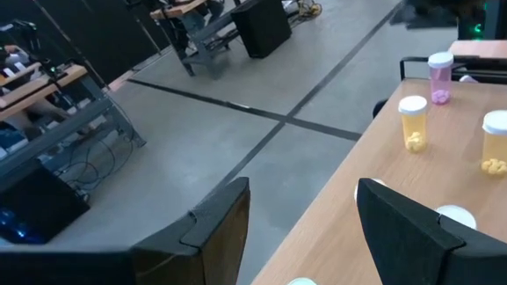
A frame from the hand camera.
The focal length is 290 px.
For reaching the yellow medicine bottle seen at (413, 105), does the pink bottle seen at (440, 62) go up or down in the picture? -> down
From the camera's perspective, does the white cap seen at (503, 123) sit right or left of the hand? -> right
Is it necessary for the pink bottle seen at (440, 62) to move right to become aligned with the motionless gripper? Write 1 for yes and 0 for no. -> 0
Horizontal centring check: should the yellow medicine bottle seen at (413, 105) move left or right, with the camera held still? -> left
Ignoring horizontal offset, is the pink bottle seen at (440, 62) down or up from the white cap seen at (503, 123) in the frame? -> up
